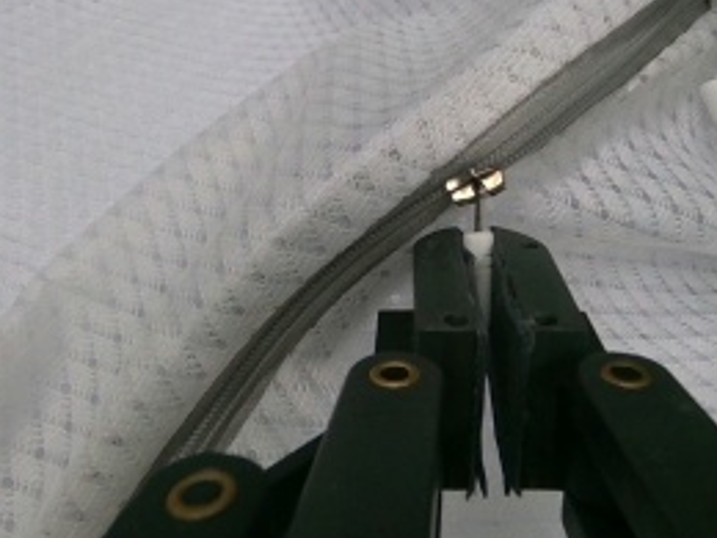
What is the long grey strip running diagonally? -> A zipper
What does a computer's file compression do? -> It reduces the amount of storage space a file takes up.
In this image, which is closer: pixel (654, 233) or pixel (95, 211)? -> Pixel (654, 233).
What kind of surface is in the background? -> It is a white, textured mesh fabric.
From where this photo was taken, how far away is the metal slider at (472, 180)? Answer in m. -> Roughly 0.105 m.
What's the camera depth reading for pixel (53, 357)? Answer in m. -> Roughly 0.107 m.
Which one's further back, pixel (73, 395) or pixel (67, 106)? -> Pixel (67, 106).
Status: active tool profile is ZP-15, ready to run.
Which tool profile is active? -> The active tool profile is ZP-15.
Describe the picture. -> A dark gripper holds the pull of a shiny metal zipper slider on a grey zipper set in white mesh fabric.
